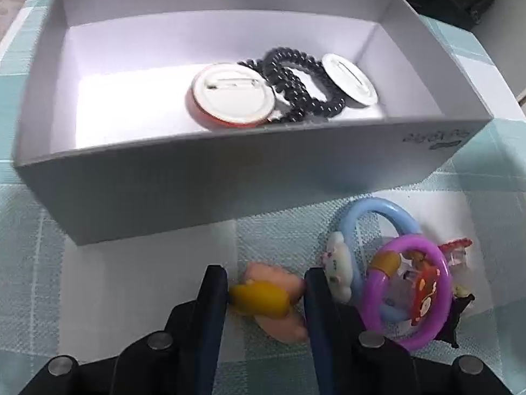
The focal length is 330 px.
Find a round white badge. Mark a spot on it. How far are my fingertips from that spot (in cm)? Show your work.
Where the fingertips would meet: pixel (262, 283), depth ≈ 13.1 cm
Round white badge: pixel (230, 96), depth ≈ 15.4 cm
Ahead = object depth - fingertip depth = 15.4 - 13.1 = 2.3 cm
Right of the fingertips ≈ -1.5 cm
Down from the fingertips ≈ -8.3 cm
Distance = √(ahead² + right² + down²) = √(2.3² + (-1.5)² + (-8.3)²) = 8.7 cm
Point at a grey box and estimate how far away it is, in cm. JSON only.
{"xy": [165, 175], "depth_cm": 9.3}
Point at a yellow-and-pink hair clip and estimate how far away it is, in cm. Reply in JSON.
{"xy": [266, 300], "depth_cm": 10.8}
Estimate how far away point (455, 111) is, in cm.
14.0
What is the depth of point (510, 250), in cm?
17.0
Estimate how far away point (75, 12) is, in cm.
11.7
